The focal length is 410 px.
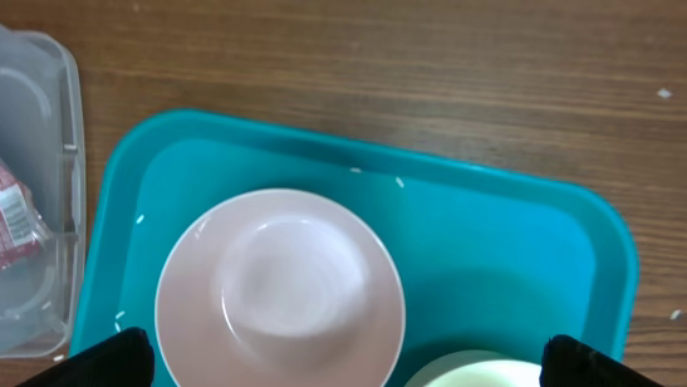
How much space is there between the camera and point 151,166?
0.247 metres

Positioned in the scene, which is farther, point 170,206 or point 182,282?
point 170,206

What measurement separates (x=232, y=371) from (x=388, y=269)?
10.2 cm

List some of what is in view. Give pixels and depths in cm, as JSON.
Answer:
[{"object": "bowl", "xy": [280, 308], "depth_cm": 23.4}]

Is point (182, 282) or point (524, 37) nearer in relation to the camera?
point (182, 282)

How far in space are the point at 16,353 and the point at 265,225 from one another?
18.0 cm

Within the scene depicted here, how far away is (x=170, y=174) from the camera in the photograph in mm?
247

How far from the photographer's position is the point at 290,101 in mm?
249

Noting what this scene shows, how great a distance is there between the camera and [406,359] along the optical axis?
0.781 feet

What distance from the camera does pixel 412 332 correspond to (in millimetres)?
239

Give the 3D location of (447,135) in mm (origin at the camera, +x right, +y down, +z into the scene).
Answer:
(62, -35, 244)

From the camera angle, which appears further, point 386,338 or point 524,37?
point 524,37

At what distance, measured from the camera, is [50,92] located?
0.247 metres

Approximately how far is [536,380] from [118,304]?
235mm

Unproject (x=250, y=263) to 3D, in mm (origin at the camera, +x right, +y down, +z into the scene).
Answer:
(-53, 40, 232)

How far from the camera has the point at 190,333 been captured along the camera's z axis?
0.208 meters

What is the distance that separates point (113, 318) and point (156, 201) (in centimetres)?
7.5

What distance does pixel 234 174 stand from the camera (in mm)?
246
